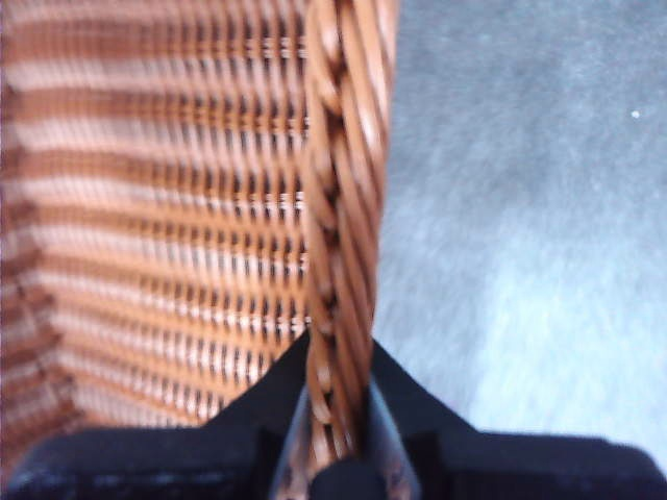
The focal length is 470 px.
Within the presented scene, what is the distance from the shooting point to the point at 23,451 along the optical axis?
0.196 m

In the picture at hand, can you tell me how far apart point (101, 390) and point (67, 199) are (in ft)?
0.269

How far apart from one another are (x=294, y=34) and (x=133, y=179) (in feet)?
0.251

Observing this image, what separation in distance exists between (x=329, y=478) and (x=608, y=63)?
12.5 centimetres

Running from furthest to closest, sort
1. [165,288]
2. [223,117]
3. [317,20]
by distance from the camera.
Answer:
[165,288], [223,117], [317,20]

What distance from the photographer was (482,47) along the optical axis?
0.133 m

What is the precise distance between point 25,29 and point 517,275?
0.620 feet

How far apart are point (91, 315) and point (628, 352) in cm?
19.9

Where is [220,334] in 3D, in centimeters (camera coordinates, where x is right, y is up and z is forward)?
(-4.5, -3.2, 17.4)

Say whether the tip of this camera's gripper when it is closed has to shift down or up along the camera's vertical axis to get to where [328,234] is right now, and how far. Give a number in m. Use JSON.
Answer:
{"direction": "up", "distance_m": 0.029}

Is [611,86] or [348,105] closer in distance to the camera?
[348,105]

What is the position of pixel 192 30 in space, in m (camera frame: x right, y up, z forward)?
(-0.046, 0.067, 0.146)

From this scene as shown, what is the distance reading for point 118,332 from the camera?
190mm

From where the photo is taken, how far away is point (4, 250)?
0.627 ft

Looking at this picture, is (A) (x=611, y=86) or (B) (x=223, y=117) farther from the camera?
(B) (x=223, y=117)

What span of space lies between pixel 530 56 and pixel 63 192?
0.550 ft

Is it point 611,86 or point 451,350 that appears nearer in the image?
point 611,86

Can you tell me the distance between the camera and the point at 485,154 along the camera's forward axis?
5.64 inches

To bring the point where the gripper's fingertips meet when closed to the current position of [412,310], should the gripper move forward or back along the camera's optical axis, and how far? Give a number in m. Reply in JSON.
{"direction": "forward", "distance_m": 0.035}

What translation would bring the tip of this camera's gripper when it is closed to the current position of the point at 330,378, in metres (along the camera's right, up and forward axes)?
(-0.002, -0.001, -0.038)

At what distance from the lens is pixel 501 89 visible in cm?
13.6

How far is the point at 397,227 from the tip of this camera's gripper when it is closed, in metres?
0.045

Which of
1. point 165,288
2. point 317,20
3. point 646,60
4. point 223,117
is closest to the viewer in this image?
point 317,20

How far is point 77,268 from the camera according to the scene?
0.187 m

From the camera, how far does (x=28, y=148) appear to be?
0.582 ft

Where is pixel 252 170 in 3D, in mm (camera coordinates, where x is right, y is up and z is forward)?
(-29, 26, 153)

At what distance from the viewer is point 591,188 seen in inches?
5.48
